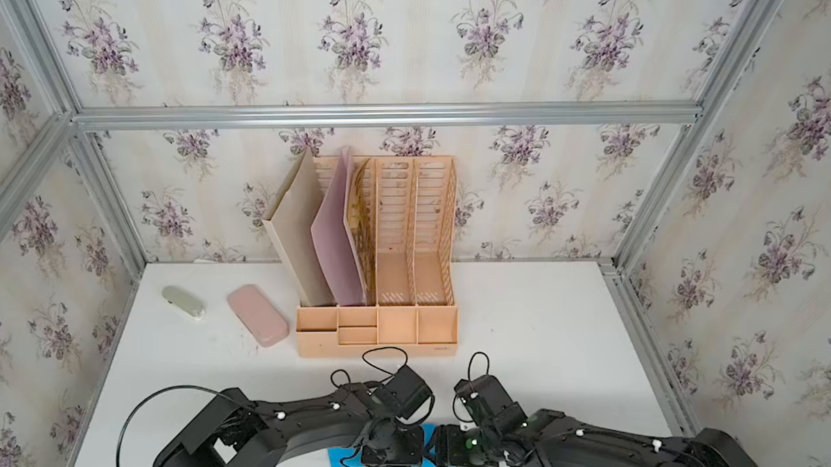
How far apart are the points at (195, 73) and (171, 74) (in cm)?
4.6
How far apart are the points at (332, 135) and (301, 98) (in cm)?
9.5
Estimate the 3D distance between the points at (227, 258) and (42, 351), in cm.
47.1
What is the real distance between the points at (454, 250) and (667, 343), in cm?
52.0
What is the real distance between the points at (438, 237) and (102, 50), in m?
0.767
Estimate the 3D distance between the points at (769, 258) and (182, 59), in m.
1.083
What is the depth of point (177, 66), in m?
0.923
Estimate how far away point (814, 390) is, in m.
0.778
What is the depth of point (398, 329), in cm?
105.0
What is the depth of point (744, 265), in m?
0.908
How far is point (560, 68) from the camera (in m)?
0.944
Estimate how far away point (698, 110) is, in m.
0.963
